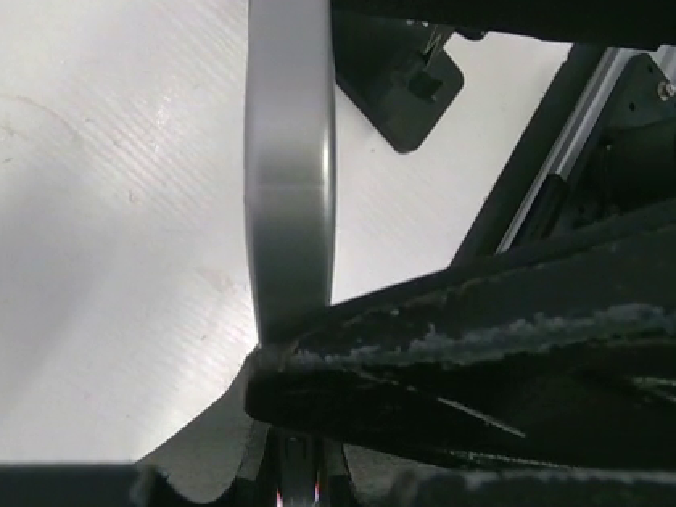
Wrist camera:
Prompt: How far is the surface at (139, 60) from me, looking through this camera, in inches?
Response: Roughly 12.0 inches.

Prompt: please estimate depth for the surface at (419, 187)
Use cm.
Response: Roughly 39.1 centimetres.

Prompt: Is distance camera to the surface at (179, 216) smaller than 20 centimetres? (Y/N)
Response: N.

